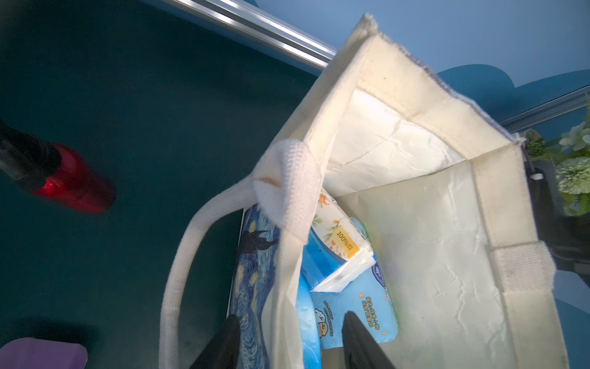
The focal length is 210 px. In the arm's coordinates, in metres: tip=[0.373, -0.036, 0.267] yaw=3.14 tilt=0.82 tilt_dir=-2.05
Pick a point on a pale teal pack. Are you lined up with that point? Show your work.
Pale teal pack: pixel (357, 303)
Where the gripper would land if lowered straight down: (240, 283)
Offset right in the picture ~ 0.133 m
Offset up in the picture ~ -0.028 m
Picture right, in the arm's axes = (cos(yaw), sin(yaw)) = (cos(3.14), sin(3.14)) = (-1.000, 0.002)
Picture up, in the arm's axes = (-sin(yaw), cos(yaw)) = (-0.002, -1.000)
Move = offset right * picture right + offset up * picture up = 0.133 * (-1.000, 0.002) + (-0.028) * (-0.002, -1.000) = (-0.133, 0.028) m
New position = tip + move = (0.373, -0.036) + (-0.133, 0.028) = (0.240, -0.008) m
Distance to move = sqrt((-0.133)**2 + 0.028**2) = 0.136 m
Lined up (within 0.02 m)? 0.136 >= 0.02, so no
